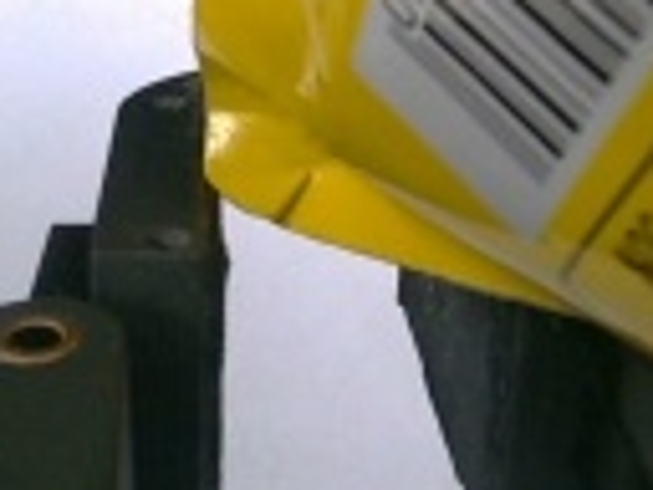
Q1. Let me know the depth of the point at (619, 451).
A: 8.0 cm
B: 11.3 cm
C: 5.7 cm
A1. A

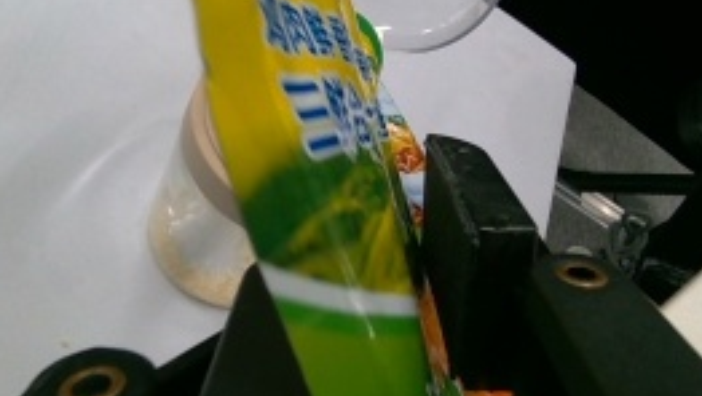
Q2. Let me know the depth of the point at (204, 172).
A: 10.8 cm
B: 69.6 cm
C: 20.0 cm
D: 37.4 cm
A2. C

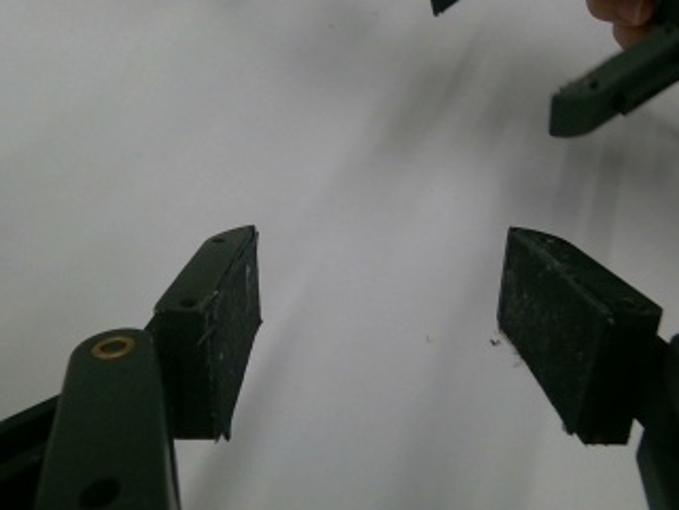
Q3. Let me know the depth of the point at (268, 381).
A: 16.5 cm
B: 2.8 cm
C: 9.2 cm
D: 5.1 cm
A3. A

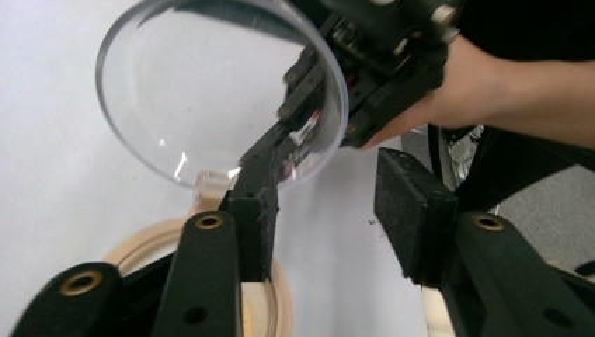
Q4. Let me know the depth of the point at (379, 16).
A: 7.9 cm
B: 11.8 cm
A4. B

